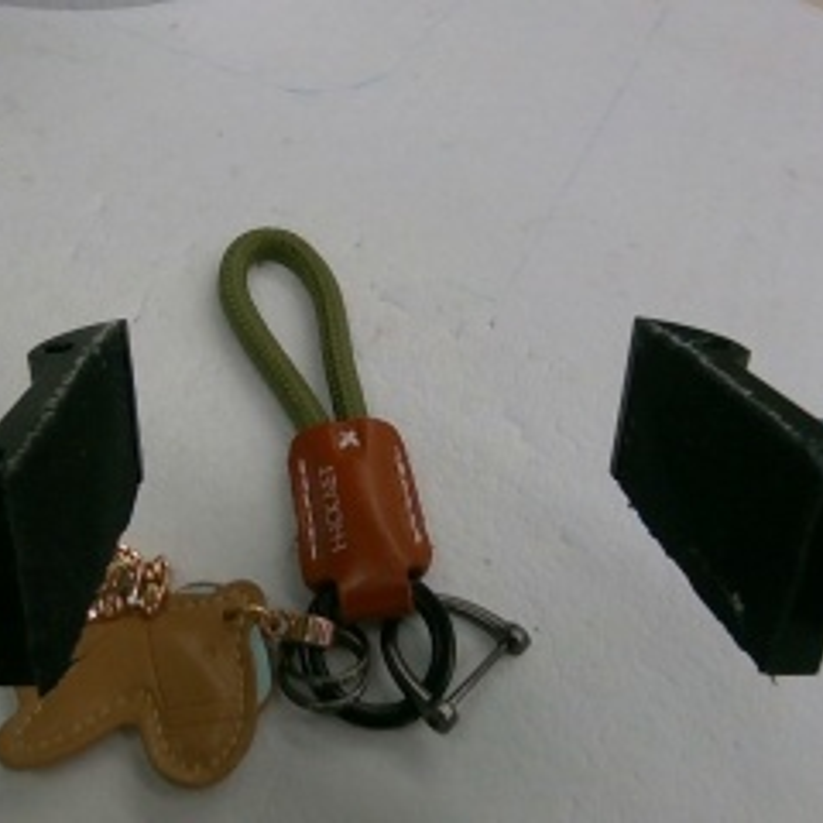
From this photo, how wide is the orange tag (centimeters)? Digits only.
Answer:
2.2
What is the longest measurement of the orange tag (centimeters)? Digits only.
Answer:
3.9
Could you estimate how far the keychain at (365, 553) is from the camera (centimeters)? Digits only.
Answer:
13.2
